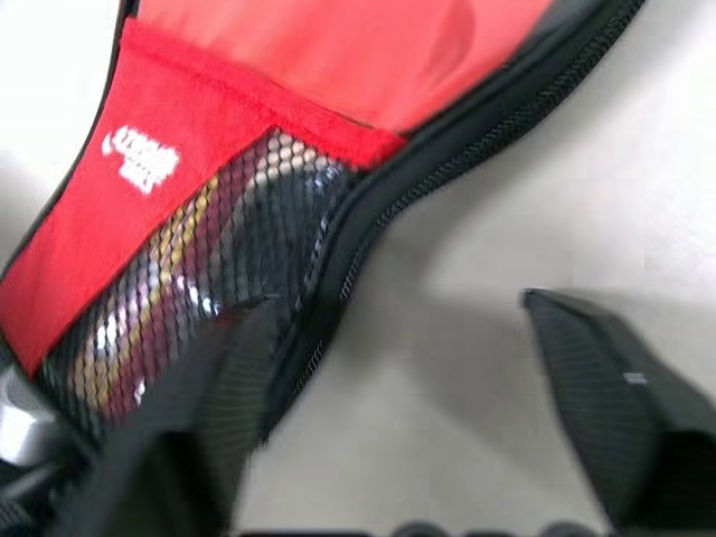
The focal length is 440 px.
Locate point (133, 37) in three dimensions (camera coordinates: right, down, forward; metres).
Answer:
(-0.078, -0.082, 0.155)

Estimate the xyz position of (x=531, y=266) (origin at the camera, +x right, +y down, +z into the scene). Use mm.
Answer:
(47, 0, 115)

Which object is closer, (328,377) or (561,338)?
(561,338)

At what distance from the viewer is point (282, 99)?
12.5 centimetres

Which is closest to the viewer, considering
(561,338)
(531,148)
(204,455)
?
(204,455)

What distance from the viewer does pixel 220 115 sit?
0.132 meters

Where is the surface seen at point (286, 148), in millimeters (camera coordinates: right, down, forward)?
(-18, -32, 119)

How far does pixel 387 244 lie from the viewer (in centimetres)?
13.0

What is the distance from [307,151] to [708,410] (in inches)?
3.83

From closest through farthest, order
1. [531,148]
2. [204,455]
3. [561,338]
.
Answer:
[204,455] → [561,338] → [531,148]

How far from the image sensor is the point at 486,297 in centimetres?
11.9

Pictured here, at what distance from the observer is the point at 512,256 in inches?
4.60

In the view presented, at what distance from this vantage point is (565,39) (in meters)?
0.097

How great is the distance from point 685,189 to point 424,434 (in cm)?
9.0

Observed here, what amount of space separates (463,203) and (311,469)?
9.1cm

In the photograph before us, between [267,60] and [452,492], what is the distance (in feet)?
0.444

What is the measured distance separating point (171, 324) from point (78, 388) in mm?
50

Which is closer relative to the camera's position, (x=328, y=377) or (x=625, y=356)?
(x=625, y=356)

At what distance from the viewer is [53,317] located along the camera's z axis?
0.147m

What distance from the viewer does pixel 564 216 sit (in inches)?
4.45

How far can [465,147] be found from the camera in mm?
108

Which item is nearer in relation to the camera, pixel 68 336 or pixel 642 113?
pixel 642 113
